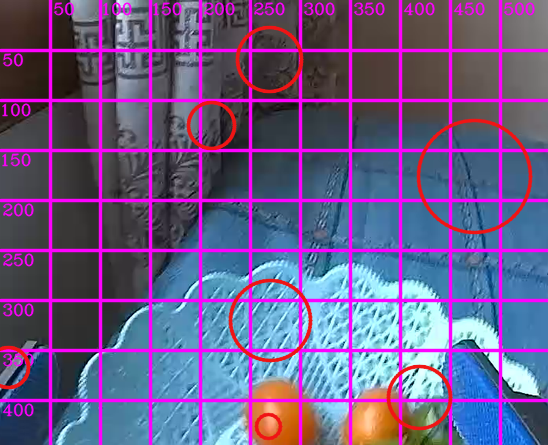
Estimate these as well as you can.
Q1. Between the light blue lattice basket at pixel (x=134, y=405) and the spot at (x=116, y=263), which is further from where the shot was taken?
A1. The spot at (x=116, y=263).

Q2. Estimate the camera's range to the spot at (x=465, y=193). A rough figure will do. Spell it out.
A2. Four hundred forty millimetres.

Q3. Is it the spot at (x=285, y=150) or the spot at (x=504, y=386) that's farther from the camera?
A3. The spot at (x=285, y=150).

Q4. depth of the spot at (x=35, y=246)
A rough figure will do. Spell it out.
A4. Three hundred forty-four millimetres.

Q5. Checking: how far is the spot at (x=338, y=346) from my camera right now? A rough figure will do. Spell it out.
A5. Two hundred sixty-eight millimetres.

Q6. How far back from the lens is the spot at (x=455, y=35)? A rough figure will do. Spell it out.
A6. One thousand seventy-nine millimetres.

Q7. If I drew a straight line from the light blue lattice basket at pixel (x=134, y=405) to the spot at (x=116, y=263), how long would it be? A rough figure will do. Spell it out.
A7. Two hundred thirty-two millimetres.

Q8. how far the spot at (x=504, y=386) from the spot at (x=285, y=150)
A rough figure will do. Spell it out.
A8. Four hundred twenty-three millimetres.

